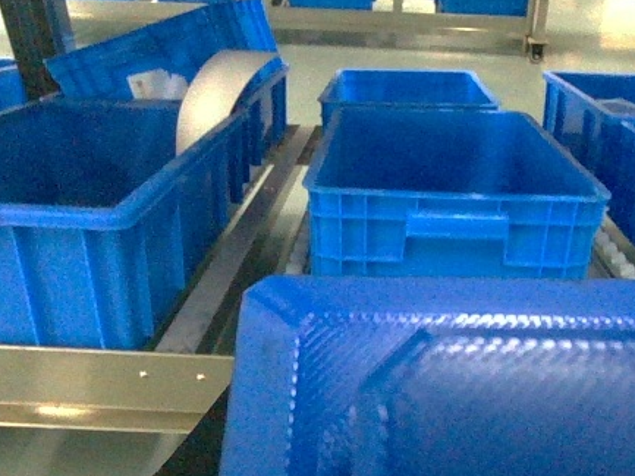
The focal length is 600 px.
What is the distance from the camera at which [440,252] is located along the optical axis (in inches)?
24.08

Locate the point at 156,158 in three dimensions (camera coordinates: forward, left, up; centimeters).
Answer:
(98.4, 25.6, 12.8)

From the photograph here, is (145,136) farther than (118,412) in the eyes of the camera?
Yes

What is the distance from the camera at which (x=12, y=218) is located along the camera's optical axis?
544 mm

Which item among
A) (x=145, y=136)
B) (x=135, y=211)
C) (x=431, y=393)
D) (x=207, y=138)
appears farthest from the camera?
(x=145, y=136)

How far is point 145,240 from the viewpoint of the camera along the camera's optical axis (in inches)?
23.75

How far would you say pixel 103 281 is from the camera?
0.57m

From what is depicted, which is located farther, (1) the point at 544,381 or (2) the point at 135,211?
(2) the point at 135,211

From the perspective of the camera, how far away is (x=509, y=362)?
0.283 ft

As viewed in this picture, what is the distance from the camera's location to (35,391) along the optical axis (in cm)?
62.3

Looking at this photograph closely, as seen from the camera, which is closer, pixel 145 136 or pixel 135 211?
pixel 135 211

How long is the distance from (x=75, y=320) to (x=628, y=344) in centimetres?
58.2

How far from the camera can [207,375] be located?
1.957ft

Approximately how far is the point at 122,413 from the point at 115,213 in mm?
219

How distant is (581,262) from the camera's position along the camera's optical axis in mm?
602

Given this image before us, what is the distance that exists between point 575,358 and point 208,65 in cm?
94.8

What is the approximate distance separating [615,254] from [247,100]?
63.0 cm

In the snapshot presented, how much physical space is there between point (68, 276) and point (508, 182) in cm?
69.0

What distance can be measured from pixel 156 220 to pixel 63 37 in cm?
73.6

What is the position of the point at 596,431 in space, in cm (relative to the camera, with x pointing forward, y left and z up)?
(7.7, -3.8, -2.6)

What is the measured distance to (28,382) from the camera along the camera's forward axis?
2.030ft

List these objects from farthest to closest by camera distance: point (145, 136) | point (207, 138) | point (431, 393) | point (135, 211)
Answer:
point (145, 136) > point (207, 138) > point (135, 211) > point (431, 393)

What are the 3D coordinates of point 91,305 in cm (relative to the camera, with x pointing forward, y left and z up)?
(58.1, 20.9, -6.3)
